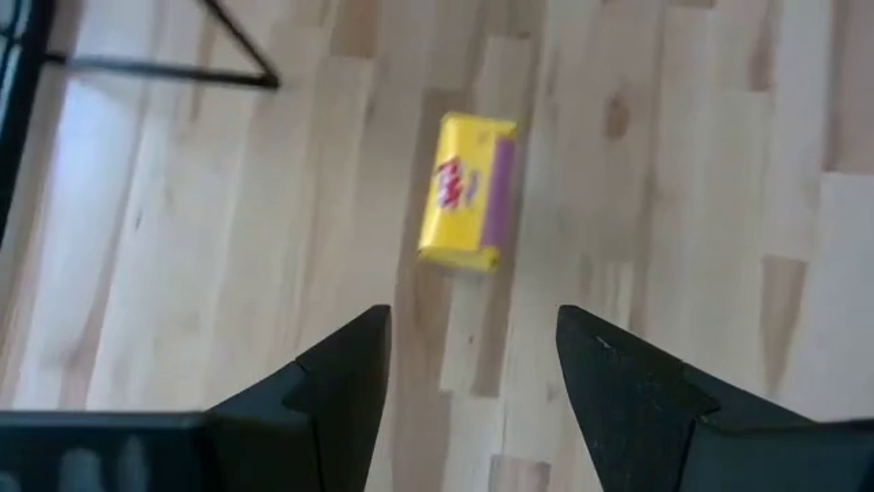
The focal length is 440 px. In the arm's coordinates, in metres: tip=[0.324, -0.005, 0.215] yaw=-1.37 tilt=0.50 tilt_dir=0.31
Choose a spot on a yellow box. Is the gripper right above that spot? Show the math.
Yellow box: at (469, 192)
Going straight down, the gripper lands at: (472, 319)
Gap right in the image ≈ -0.002 m
Gap up in the image ≈ 0.061 m
Image right, in the arm's axes = (cos(yaw), sin(yaw)) = (cos(-1.37), sin(-1.37)) = (0.199, -0.980)
Image up, in the arm's axes = (-sin(yaw), cos(yaw)) = (0.980, 0.199)
Move = gap right × image right + gap up × image up = -0.002 × (0.199, -0.980) + 0.061 × (0.980, 0.199) = (0.059, 0.014) m
Target = tip + move = (0.324, -0.005) + (0.059, 0.014) = (0.383, 0.009) m
Distance to move = √(0.059² + 0.014²) = 0.061 m
Lined up (within 0.02 m)? 0.061 ≥ 0.02, so no
